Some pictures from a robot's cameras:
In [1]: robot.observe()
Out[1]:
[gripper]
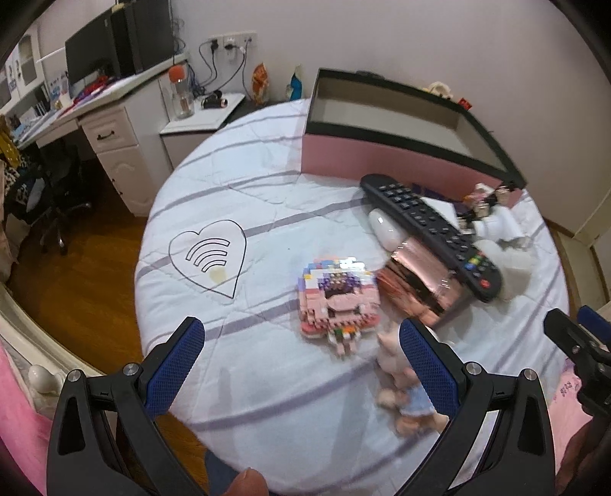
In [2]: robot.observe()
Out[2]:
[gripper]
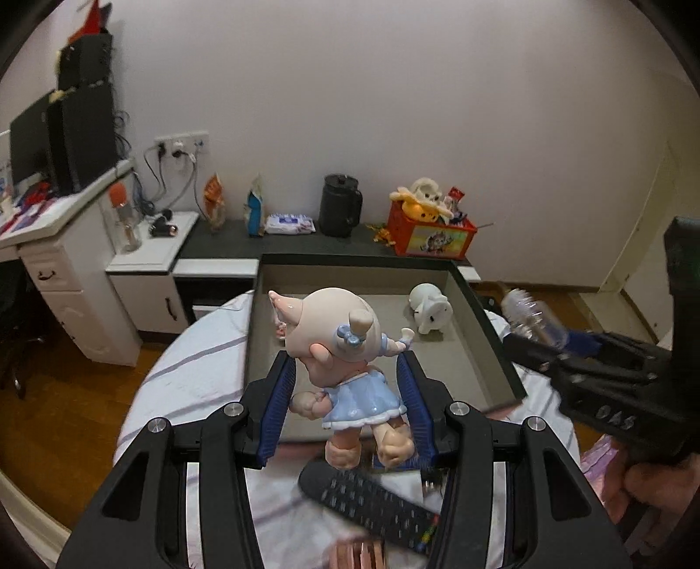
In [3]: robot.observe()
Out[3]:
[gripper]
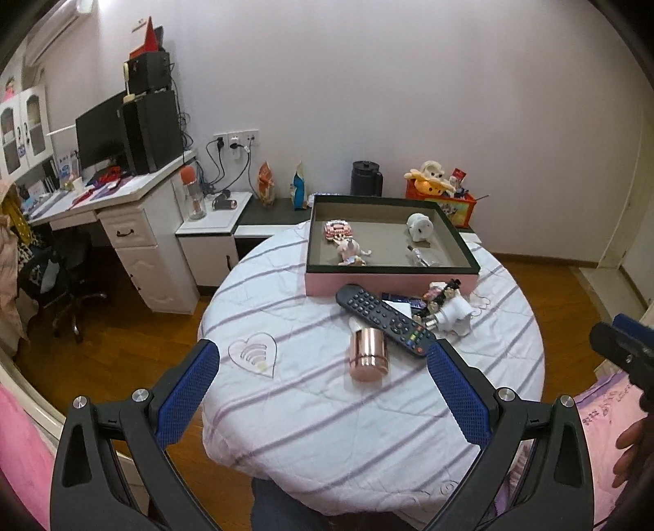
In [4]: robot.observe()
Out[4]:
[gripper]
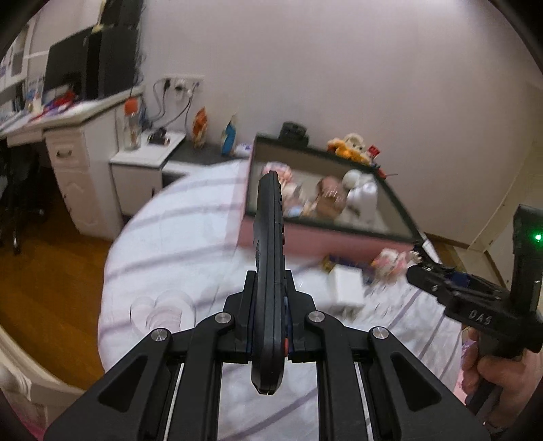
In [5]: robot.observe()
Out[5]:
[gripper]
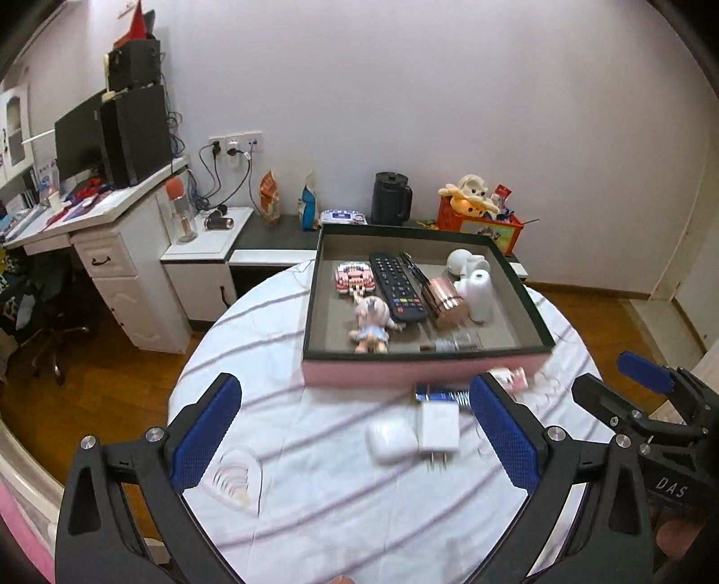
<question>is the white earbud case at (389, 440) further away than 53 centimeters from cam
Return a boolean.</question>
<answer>false</answer>
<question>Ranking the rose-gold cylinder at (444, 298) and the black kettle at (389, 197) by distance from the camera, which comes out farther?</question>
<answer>the black kettle</answer>
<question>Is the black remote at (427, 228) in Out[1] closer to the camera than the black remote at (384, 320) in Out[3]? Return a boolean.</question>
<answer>true</answer>
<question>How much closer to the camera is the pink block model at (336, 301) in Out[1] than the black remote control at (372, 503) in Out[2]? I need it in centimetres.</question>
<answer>2.8 centimeters</answer>
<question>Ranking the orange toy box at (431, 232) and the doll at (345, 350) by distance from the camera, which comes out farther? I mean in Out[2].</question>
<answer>the orange toy box</answer>
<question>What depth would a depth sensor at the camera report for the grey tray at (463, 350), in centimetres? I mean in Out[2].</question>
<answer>about 32.8 centimeters</answer>
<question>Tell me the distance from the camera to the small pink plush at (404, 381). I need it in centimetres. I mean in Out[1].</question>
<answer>about 11.0 centimeters</answer>
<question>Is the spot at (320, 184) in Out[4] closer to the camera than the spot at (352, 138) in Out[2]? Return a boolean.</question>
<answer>true</answer>
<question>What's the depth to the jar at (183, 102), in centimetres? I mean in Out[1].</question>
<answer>about 78.8 centimeters</answer>
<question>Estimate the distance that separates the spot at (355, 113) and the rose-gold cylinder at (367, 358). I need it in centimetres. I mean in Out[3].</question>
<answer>about 114.0 centimeters</answer>
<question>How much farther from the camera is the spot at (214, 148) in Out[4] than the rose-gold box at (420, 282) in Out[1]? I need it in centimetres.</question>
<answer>94.8 centimeters</answer>
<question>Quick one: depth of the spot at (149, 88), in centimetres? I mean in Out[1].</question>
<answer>about 63.0 centimeters</answer>
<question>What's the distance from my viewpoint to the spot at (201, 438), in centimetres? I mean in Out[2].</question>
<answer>about 6.1 centimeters</answer>
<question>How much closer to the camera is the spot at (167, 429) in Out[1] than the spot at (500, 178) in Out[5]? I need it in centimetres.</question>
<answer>47.2 centimeters</answer>
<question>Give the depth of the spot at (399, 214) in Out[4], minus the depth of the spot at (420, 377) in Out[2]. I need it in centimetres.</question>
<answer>23.1 centimeters</answer>
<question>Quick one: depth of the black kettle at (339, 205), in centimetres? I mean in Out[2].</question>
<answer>about 95.5 centimeters</answer>
